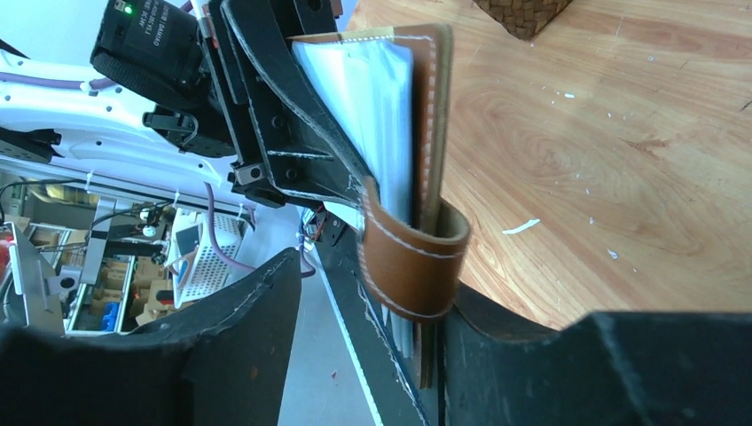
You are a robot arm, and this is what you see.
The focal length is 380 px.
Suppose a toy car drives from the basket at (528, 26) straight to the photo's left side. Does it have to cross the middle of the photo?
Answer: Yes.
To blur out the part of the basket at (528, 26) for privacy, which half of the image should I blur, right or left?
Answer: Right.
